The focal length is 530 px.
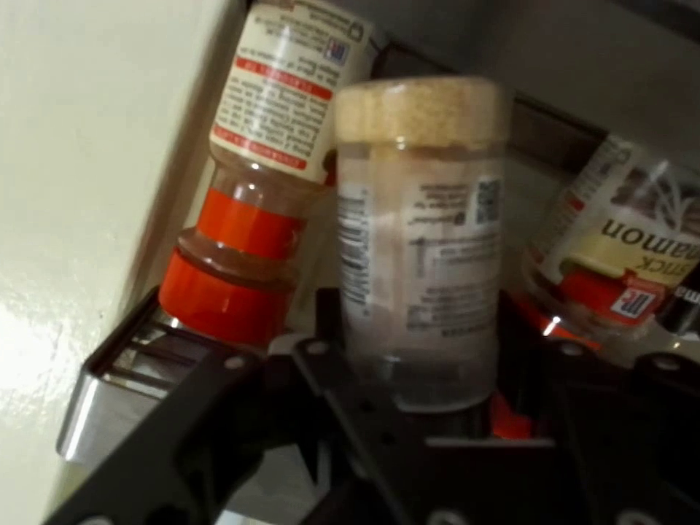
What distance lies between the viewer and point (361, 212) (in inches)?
5.04

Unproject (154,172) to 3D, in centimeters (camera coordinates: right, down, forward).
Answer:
(-6.6, -3.0, 17.5)

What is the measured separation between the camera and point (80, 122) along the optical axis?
168mm

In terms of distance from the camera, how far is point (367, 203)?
126 millimetres

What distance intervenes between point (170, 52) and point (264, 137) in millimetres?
45

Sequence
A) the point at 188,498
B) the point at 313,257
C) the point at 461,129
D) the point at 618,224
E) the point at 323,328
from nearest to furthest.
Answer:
the point at 188,498 < the point at 461,129 < the point at 323,328 < the point at 618,224 < the point at 313,257

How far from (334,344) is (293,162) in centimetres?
6.1

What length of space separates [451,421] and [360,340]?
0.098 feet

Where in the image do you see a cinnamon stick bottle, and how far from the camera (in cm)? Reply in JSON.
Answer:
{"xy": [657, 233], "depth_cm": 16.1}

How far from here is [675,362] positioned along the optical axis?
4.81 inches

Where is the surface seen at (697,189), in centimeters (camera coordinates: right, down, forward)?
(9.5, -2.0, 15.5)

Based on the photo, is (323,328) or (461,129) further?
(323,328)

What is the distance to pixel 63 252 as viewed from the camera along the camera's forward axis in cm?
18.1

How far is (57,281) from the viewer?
0.605 ft

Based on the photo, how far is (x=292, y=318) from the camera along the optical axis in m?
0.218

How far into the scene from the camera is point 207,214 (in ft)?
0.540

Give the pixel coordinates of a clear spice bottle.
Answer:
(424, 249)

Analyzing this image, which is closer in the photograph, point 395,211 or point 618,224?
point 395,211

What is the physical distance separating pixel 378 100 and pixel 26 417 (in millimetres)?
187
